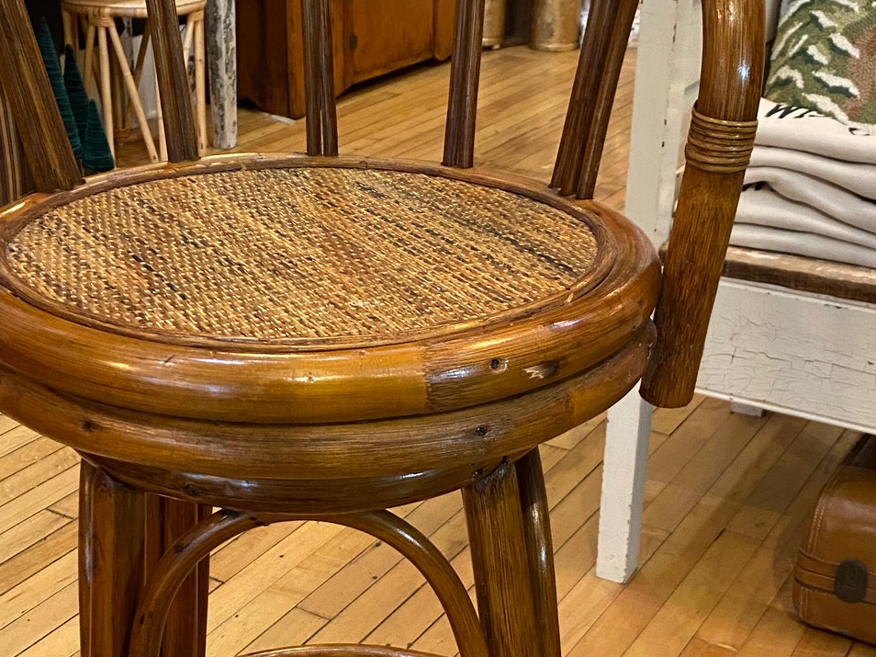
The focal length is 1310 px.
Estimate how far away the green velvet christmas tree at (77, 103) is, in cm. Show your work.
Edges: (67, 45), (84, 147)
Real span ≈ 25.6 cm
Span in the image = √((84 − 67)² + (147 − 45)²) = 103 px
Distance = focal length × real span ÷ span in the image = 1310 × 25.6 ÷ 103 = 325.6 cm
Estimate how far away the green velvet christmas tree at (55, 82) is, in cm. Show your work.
Edges: (39, 21), (80, 160)
Real span ≈ 34.6 cm
Span in the image = √((80 − 39)² + (160 − 21)²) = 145 px
Distance = focal length × real span ÷ span in the image = 1310 × 34.6 ÷ 145 = 312.6 cm
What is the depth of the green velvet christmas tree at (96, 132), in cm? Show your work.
Edges: (89, 99), (101, 172)
Real span ≈ 18.6 cm
Span in the image = √((101 − 89)² + (172 − 99)²) = 74 px
Distance = focal length × real span ÷ span in the image = 1310 × 18.6 ÷ 74 = 329.3 cm
